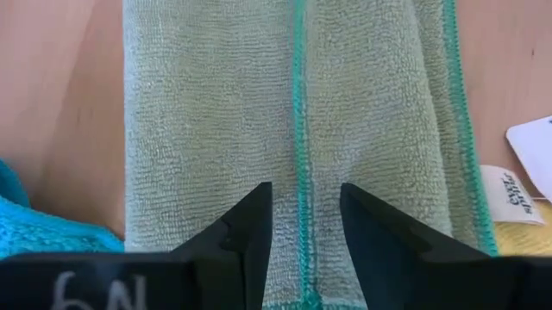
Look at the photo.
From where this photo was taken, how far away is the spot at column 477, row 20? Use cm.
13.5 cm.
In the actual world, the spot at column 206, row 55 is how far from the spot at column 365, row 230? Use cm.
9.9 cm.
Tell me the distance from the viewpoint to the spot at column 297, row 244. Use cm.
11.5 cm.
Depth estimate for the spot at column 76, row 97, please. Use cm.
13.3 cm.
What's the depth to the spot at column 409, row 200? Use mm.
107 mm.
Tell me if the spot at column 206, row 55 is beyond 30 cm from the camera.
No.
